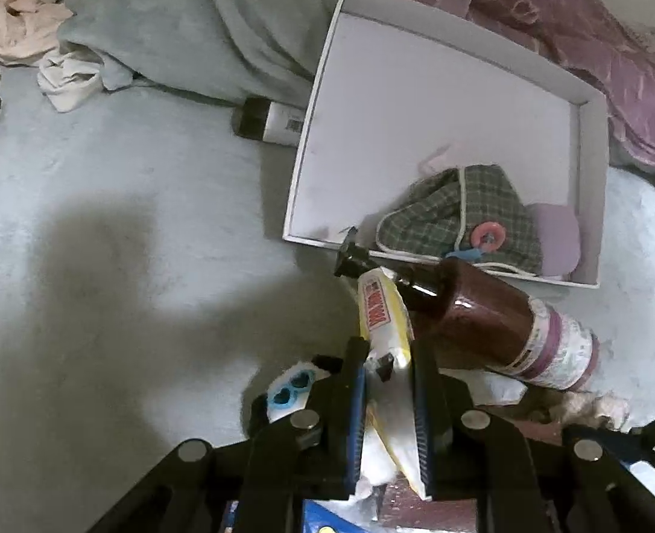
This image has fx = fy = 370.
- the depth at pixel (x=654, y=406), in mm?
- 240 millimetres
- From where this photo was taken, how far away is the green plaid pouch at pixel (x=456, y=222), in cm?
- 23.5 centimetres
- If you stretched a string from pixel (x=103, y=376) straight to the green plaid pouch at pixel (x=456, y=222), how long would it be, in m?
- 0.246 metres
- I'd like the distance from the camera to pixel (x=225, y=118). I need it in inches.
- 11.4 inches
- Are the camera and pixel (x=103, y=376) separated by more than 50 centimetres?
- Nope
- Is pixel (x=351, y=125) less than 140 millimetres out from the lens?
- Nope
